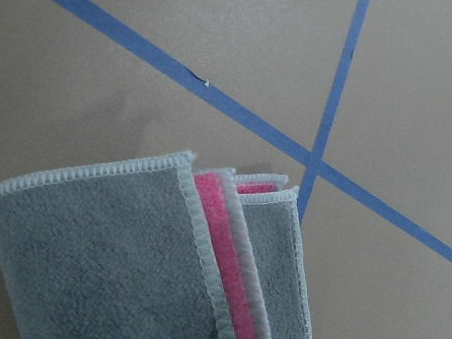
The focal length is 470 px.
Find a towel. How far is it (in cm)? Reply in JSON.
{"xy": [124, 253], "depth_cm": 19.6}
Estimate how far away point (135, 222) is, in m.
0.20
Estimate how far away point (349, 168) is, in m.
0.32
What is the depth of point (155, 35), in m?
0.24
